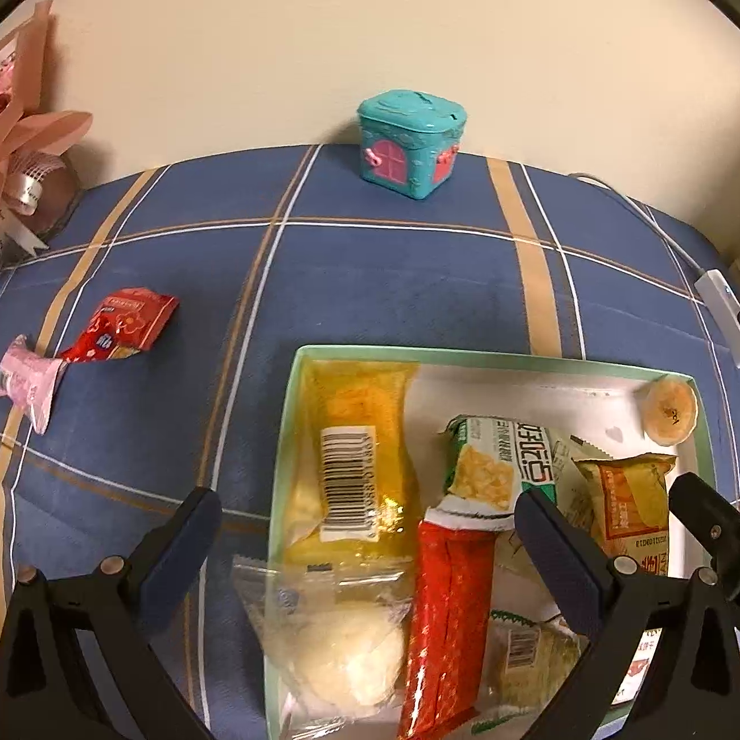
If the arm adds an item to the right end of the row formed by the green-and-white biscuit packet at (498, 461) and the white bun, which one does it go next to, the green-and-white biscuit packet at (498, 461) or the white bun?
the green-and-white biscuit packet

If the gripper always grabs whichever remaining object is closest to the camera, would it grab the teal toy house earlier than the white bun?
no

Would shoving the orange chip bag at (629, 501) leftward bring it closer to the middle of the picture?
yes

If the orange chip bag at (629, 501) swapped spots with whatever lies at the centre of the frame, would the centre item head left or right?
right

